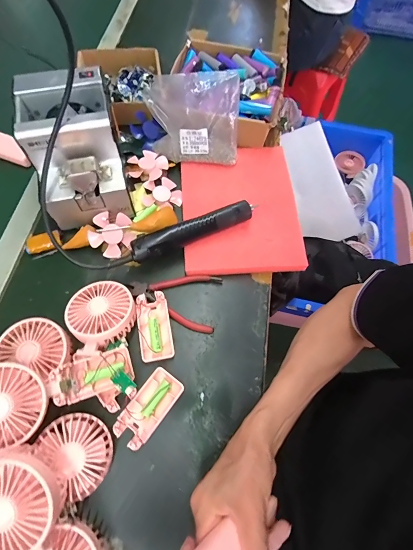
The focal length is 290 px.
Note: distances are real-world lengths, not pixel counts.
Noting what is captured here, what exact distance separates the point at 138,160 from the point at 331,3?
0.807 m

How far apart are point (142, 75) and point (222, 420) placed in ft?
2.172

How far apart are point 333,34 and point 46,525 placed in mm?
1327

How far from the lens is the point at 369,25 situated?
161.0 cm

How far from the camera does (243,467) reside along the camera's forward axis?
27.8cm

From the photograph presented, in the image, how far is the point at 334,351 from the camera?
0.359 m

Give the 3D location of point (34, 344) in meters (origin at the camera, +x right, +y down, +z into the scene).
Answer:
(-0.218, 0.089, 0.372)

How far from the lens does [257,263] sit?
0.479 metres

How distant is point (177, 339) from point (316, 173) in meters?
0.589

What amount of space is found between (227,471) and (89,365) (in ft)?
0.674

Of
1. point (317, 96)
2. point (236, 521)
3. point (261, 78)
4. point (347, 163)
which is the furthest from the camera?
point (317, 96)

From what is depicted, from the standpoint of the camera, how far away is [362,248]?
0.732m

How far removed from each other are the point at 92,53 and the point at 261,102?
0.360 m

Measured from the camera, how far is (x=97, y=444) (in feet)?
1.113

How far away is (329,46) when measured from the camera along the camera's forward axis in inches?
38.17

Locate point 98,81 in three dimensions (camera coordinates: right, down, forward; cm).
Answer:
(-15.6, -27.8, 42.2)

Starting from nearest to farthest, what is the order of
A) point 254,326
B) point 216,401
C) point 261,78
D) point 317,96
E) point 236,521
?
point 236,521 → point 216,401 → point 254,326 → point 261,78 → point 317,96

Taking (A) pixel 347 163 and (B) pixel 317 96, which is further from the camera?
(B) pixel 317 96

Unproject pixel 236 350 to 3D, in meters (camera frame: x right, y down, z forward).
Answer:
(0.043, 0.110, 0.427)

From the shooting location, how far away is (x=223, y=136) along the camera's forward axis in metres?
0.505

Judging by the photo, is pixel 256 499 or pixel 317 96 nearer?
pixel 256 499

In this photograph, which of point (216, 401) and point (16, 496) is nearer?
point (16, 496)

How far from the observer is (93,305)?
0.393 meters
